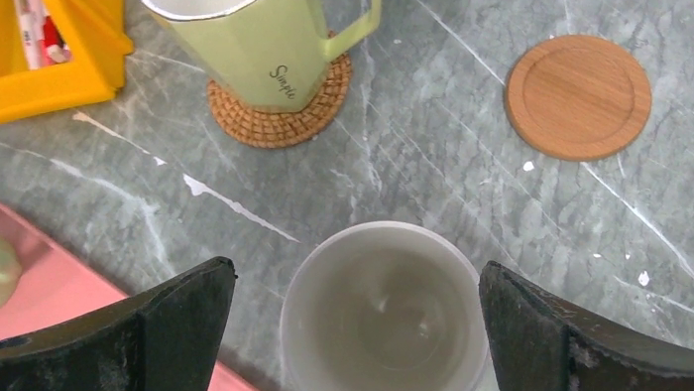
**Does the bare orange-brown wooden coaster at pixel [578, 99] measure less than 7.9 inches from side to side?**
Yes

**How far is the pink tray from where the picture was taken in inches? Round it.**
12

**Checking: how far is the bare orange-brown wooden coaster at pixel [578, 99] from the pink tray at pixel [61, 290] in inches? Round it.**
15

